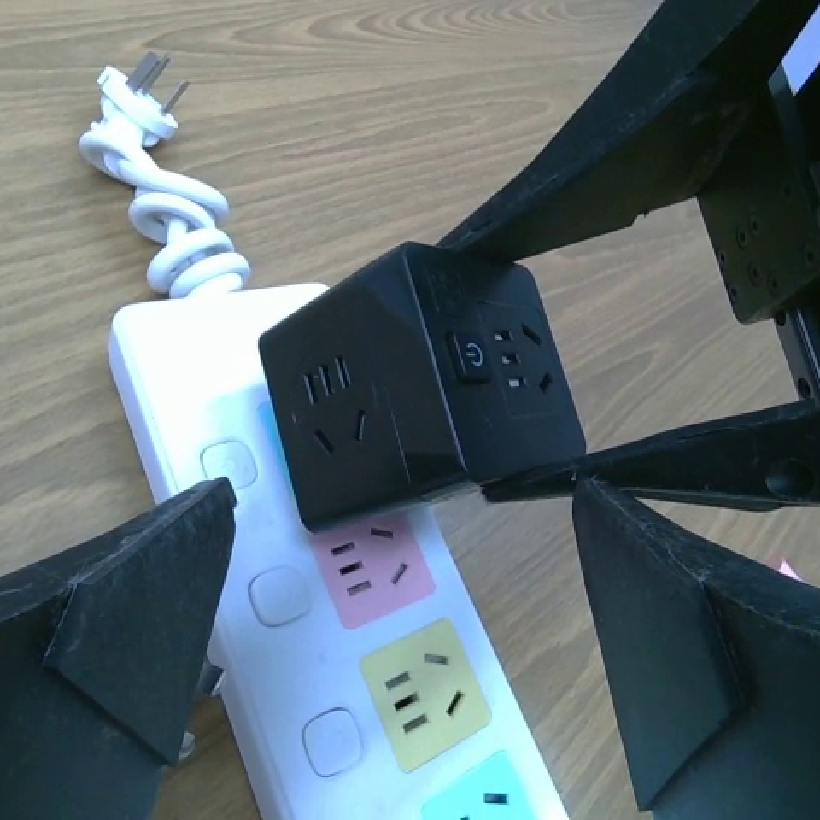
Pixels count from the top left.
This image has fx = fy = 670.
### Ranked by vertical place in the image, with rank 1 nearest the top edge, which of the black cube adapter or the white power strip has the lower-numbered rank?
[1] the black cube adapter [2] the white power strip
[1] the black cube adapter

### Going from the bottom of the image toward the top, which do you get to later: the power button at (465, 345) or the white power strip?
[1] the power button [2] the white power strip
[1] the power button

